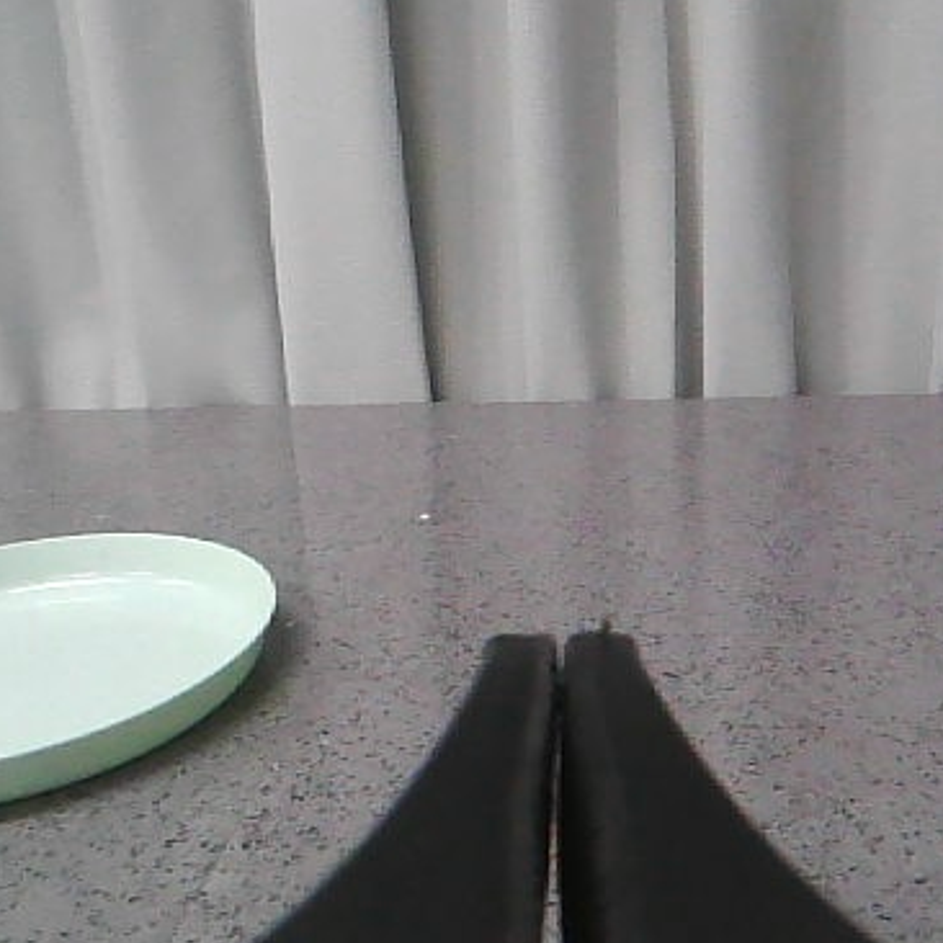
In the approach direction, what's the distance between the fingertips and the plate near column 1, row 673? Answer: 288 mm
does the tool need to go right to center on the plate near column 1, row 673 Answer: no
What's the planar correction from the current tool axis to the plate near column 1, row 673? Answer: left: 194 mm and down: 183 mm
